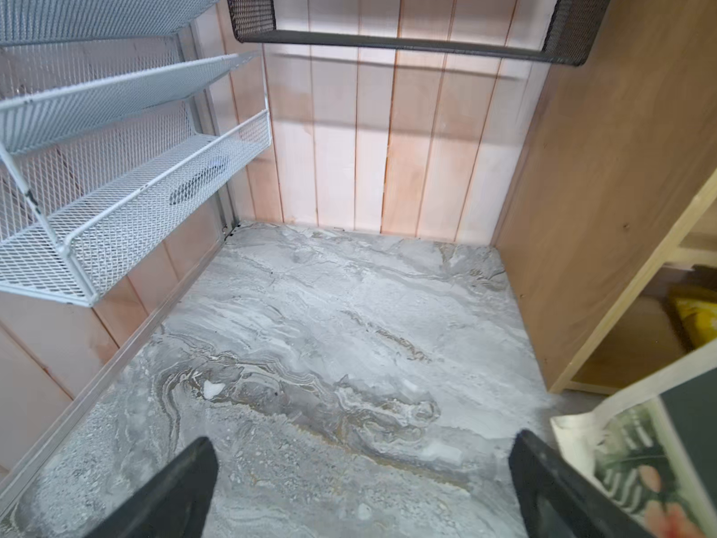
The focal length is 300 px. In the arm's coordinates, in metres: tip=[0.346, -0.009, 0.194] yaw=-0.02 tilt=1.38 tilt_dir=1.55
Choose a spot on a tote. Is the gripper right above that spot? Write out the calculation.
Tote: at (709, 443)
Where the gripper would land: below the picture
Error right in the picture ~ 0.195 m
Error up in the picture ~ 0.034 m
Picture right, in the arm's axes = (cos(yaw), sin(yaw)) = (cos(-0.02), sin(-0.02)) = (1.000, -0.020)
Picture up, in the arm's axes = (-sin(yaw), cos(yaw)) = (0.020, 1.000)
Move = error right * picture right + error up * picture up = 0.195 * (1.000, -0.020) + 0.034 * (0.020, 1.000) = (0.196, 0.030) m
Goal = tip + move = (0.346, -0.009) + (0.196, 0.030) = (0.542, 0.021) m
Distance to move = sqrt(0.196**2 + 0.030**2) = 0.198 m
Lined up (within 0.02 m)? 0.198 >= 0.02, so no
